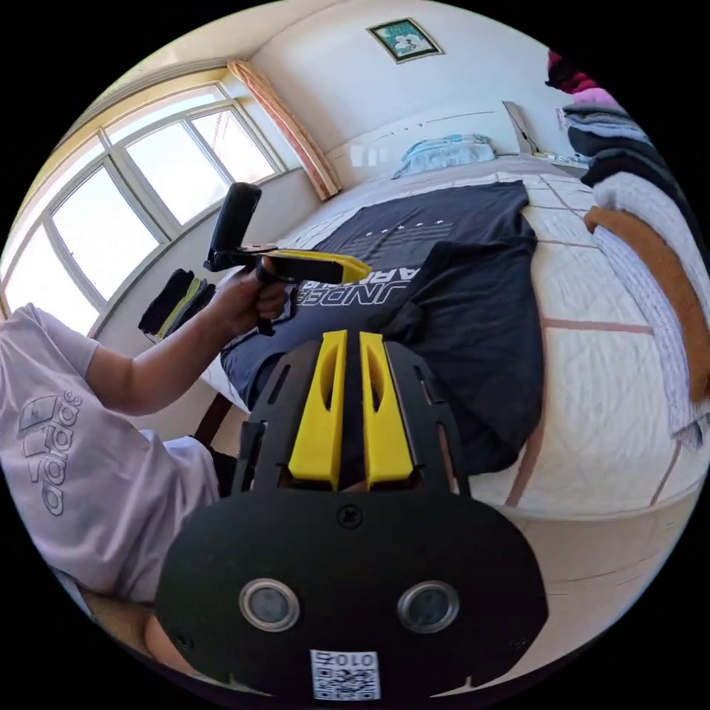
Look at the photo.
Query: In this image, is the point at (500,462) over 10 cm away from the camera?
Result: yes
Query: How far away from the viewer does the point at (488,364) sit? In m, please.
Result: Approximately 0.157 m.
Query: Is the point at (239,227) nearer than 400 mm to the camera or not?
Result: yes
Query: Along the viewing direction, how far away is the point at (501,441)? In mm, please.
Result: Roughly 124 mm from the viewpoint.
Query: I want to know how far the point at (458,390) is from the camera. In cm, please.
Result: I'd estimate 16.3 cm.
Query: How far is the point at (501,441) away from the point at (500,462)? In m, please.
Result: About 0.015 m.
